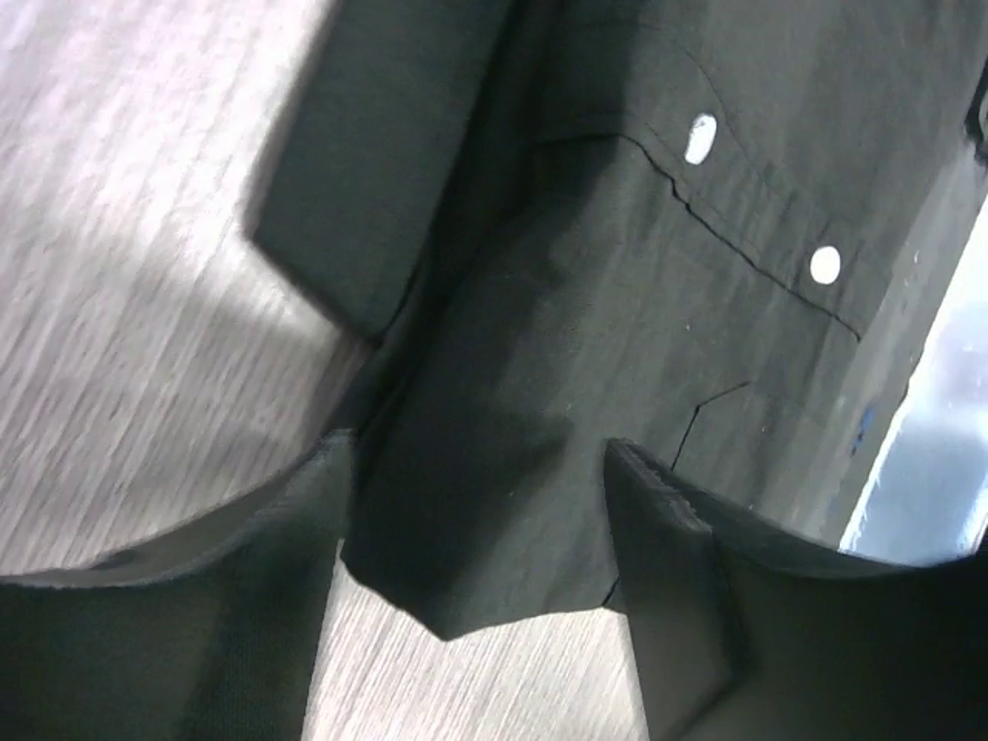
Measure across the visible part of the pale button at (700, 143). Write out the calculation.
Physical span ≈ 1.4 cm
Endpoints: (695, 165), (707, 115)
Span in the image = √((707 − 695)² + (165 − 115)²) = 51 px
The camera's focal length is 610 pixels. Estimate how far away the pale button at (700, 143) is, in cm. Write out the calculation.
Depth = focal length × physical span ÷ span in the image = 610 × 1.4 ÷ 51 = 16.7 cm
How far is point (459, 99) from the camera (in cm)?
15.9
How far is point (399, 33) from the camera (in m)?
0.15
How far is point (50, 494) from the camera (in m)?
0.14
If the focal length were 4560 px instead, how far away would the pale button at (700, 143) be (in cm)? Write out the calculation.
Depth = focal length × physical span ÷ span in the image = 4560 × 1.4 ÷ 51 = 125.2 cm
